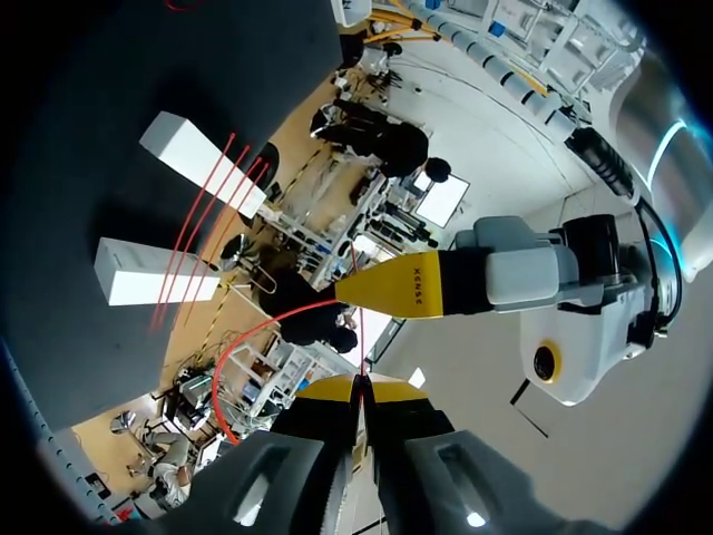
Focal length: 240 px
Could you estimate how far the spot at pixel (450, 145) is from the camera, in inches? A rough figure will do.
roughly 110 inches
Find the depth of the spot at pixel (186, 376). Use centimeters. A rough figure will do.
roughly 184 centimeters
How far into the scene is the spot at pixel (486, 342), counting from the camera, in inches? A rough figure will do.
roughly 94 inches
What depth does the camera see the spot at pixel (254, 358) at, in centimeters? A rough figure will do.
roughly 404 centimeters
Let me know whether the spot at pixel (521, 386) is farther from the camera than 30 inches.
yes
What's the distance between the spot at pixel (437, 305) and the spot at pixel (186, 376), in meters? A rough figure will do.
roughly 2.85 meters
